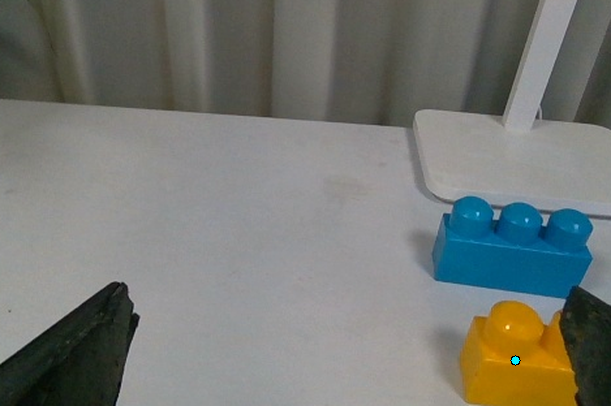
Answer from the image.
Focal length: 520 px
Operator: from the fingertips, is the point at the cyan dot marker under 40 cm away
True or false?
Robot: True.
